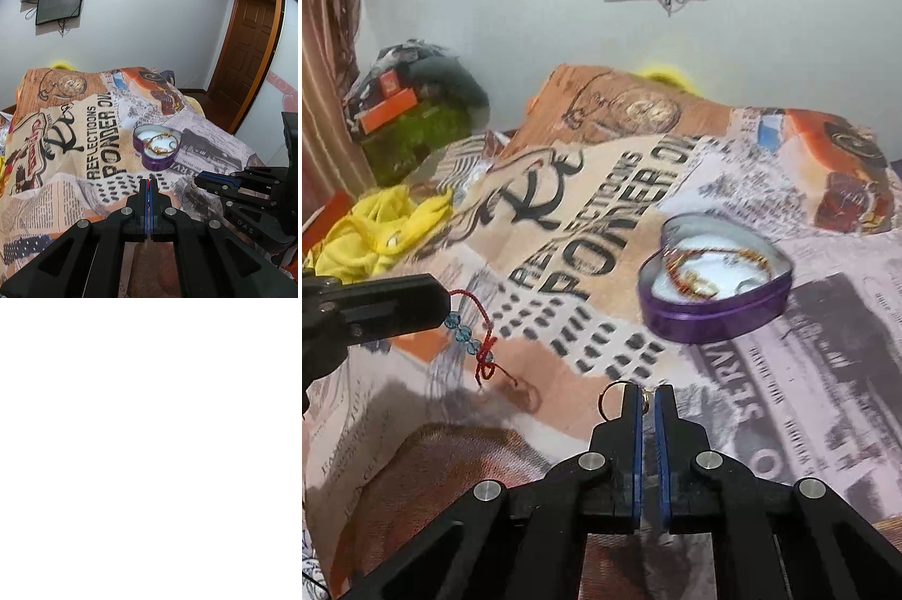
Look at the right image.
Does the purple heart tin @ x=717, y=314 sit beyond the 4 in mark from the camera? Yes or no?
Yes
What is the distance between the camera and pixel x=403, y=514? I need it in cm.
Around 11.8 cm
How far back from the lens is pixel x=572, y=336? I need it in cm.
Around 20.6 cm
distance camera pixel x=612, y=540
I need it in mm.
Around 116 mm
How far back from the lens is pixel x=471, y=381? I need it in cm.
Around 16.7 cm
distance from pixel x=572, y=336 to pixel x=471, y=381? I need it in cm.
Around 6.9 cm
